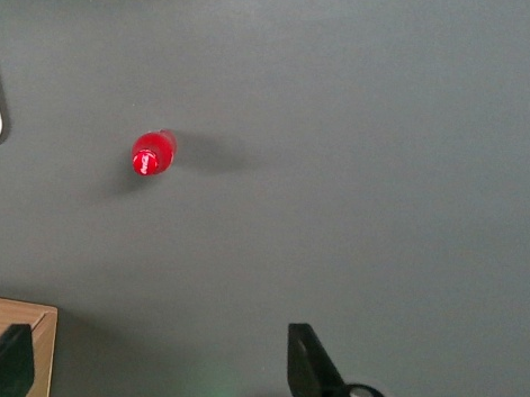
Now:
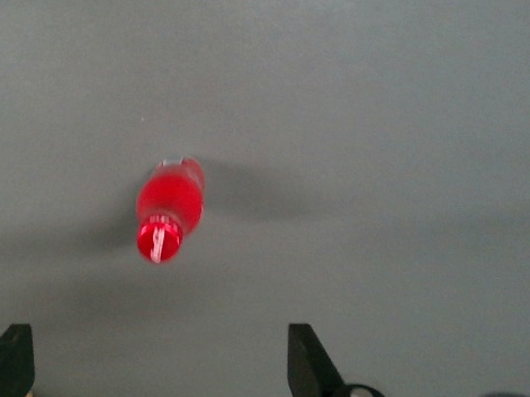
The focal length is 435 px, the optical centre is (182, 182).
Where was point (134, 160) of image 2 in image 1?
[128, 133]
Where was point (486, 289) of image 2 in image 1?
[374, 217]
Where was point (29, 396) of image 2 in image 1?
[55, 309]
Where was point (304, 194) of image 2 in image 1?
[245, 153]
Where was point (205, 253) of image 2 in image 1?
[179, 197]
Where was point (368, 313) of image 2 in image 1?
[294, 237]
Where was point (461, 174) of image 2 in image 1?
[350, 137]
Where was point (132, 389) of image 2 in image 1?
[130, 301]
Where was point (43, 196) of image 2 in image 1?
[65, 160]
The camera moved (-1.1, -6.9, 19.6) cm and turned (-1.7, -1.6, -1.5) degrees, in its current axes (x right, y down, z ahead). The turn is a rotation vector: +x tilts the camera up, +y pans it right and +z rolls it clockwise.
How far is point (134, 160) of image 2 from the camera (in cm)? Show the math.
In image 1: (128, 133)
Lens distortion: small
Corrected for the turn = (128, 133) rotated by (1.7, 1.6, 1.5) degrees = (142, 119)
Shift in y = 119 - 160 = -41 px
Pixels from centre = 119 - 182 = -63 px
Depth = (focal length × move down - pixels from centre × move ahead) / shift = (435 × (-6.9) - (-63) × 19.6) / (-41) = (-3001.5 - (-1234.8)) / (-41) = -1766.7 / (-41) = 43.1 cm
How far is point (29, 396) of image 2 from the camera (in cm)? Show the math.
In image 1: (55, 309)
Lens distortion: small
Corrected for the turn = (55, 309) rotated by (1.7, 1.6, 1.5) degrees = (66, 291)
Shift in y = 291 - 396 = -105 px
Pixels from centre = 291 - 182 = 109 px
Depth = (focal length × move down - pixels from centre × move ahead) / shift = (435 × (-6.9) - 109 × 19.6) / (-105) = (-3001.5 - 2136.4) / (-105) = -5137.9 / (-105) = 48.9 cm
